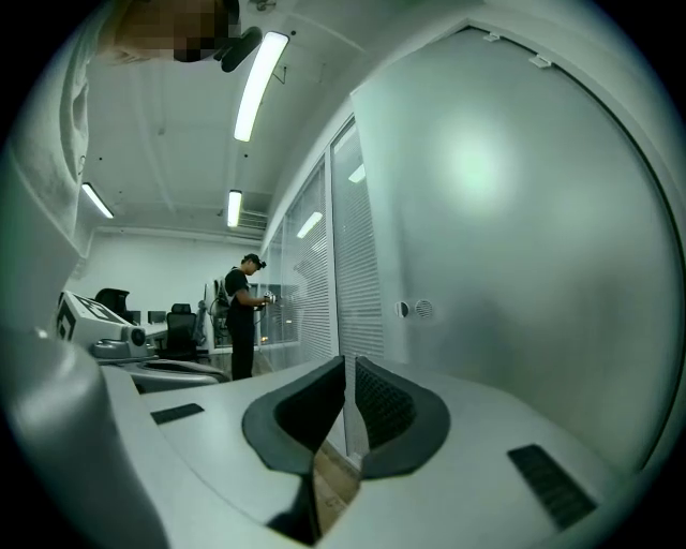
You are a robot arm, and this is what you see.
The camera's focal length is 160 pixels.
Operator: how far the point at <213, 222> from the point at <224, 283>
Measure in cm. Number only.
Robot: 353.8
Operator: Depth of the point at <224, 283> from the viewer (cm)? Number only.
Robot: 148.5
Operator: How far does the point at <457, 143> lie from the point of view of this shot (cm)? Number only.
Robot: 35.5
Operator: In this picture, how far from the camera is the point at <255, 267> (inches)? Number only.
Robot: 70.9
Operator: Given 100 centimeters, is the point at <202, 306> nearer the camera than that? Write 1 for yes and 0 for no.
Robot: 0
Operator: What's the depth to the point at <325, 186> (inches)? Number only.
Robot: 43.0
